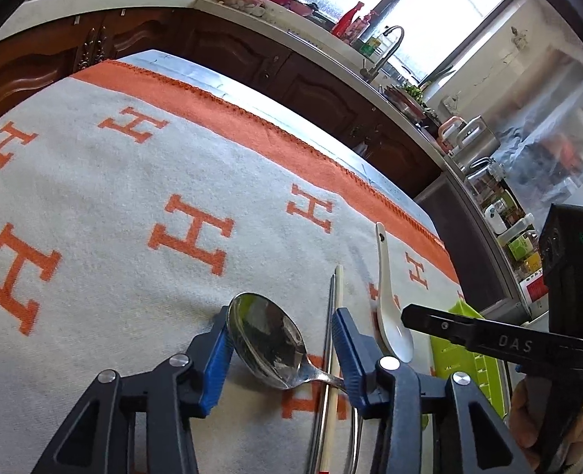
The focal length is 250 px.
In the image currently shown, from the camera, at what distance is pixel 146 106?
0.602ft

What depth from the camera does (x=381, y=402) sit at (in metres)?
0.062

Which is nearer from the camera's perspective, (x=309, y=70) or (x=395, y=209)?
(x=395, y=209)

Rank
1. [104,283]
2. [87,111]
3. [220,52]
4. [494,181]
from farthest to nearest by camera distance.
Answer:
[494,181] → [220,52] → [87,111] → [104,283]

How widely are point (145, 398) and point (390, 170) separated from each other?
1.031 m

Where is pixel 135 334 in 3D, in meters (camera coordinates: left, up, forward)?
(0.069, -0.043, 0.090)

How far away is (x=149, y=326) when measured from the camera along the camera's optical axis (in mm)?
96

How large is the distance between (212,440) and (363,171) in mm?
408

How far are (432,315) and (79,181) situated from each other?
0.253 m

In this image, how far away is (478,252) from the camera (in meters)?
0.643

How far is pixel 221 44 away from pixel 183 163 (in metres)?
0.674

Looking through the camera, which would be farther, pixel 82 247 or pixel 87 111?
pixel 87 111

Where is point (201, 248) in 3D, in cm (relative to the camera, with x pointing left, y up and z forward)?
(5.2, -0.6, 13.8)

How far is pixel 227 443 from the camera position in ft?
0.269

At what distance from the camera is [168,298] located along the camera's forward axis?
0.361 ft

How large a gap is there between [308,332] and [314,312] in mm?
16

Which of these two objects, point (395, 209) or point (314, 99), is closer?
point (395, 209)

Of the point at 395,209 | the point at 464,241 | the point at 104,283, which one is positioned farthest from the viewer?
the point at 464,241

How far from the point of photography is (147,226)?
12.5cm

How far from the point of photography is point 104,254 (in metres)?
0.100

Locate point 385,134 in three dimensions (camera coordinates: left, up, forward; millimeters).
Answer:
(-342, 373, 818)

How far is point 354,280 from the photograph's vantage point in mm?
204

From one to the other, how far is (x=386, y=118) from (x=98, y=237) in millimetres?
898
